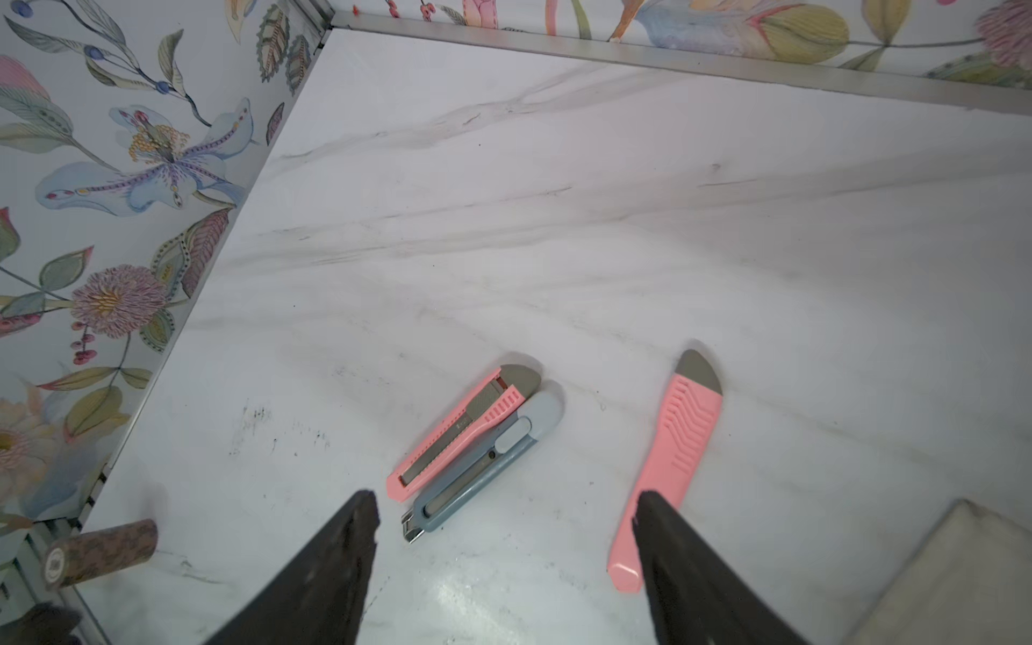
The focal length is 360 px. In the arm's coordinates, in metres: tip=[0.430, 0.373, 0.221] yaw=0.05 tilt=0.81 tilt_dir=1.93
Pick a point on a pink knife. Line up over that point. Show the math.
Pink knife: pixel (689, 410)
Going straight down, the gripper lands at: (582, 459)
Offset right in the image ≈ 0.076 m
Offset up in the image ≈ 0.032 m
Image right, in the arm's axes = (cos(yaw), sin(yaw)) = (cos(0.05), sin(0.05)) = (0.999, 0.050)
Image up, in the arm's axes = (-sin(yaw), cos(yaw)) = (-0.050, 0.999)
Move = offset right × image right + offset up × image up = 0.076 × (0.999, 0.050) + 0.032 × (-0.050, 0.999) = (0.074, 0.036) m
New position = tip + move = (0.430, 0.373) + (0.074, 0.036) = (0.504, 0.409) m
Length of the move = √(0.074² + 0.036²) = 0.082 m
Lined up to begin with (within 0.02 m)? 0.082 ≥ 0.02, so no
